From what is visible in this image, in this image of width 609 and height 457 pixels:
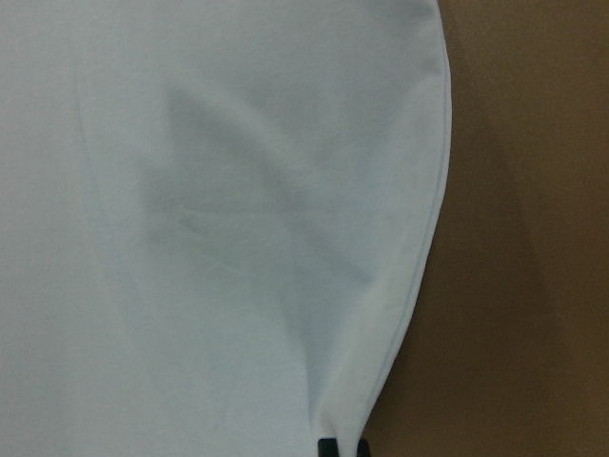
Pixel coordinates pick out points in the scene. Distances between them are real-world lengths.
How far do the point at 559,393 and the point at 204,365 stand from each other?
0.162m

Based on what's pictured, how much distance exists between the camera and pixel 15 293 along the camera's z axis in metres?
0.241

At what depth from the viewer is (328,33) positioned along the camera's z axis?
0.700 feet

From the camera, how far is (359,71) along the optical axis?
0.687 ft

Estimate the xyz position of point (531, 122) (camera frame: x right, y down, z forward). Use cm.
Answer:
(10.0, -4.6, 19.5)

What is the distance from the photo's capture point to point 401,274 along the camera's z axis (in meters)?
0.200

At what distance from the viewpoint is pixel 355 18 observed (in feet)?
0.692

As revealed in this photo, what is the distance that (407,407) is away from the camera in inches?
7.84

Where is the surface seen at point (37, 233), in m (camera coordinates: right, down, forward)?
(-0.147, 0.004, 0.240)

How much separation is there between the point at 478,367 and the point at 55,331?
21.4cm

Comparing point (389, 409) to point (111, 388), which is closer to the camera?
point (389, 409)

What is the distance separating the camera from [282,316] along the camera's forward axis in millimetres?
211

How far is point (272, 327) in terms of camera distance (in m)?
0.212

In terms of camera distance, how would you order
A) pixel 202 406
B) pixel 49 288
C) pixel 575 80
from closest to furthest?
pixel 575 80 → pixel 202 406 → pixel 49 288

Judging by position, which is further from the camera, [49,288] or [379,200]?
[49,288]

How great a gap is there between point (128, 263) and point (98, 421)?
0.273ft

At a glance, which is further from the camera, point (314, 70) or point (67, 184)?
point (67, 184)

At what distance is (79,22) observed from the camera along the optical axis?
0.241 metres

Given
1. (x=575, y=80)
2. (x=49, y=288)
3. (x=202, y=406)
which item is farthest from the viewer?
(x=49, y=288)

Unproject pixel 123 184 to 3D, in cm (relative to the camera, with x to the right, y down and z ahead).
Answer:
(-9.6, -2.3, 23.1)

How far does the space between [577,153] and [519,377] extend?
0.100 m

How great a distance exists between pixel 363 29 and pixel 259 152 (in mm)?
77

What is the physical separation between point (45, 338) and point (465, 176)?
23.1 cm
